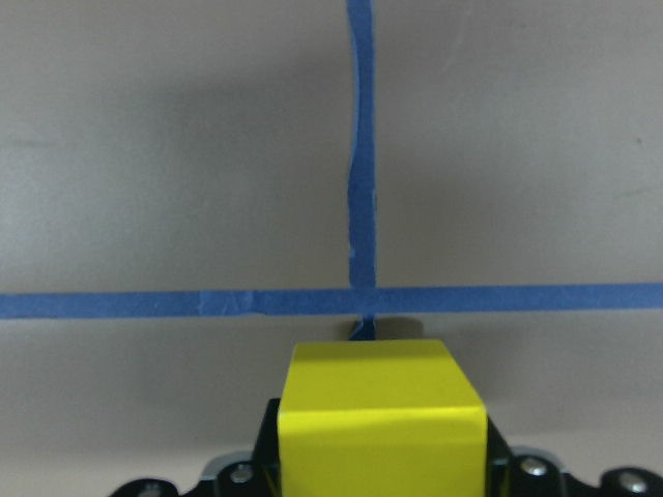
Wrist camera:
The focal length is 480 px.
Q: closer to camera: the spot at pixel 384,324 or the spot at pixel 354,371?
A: The spot at pixel 354,371
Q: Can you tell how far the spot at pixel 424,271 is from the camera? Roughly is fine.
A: 178 mm
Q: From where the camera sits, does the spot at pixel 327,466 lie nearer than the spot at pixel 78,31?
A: Yes
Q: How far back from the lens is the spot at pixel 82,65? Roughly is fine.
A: 167 mm
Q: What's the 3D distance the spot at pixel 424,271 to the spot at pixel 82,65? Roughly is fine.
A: 141 mm
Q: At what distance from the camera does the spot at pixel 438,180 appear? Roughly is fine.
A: 173 mm
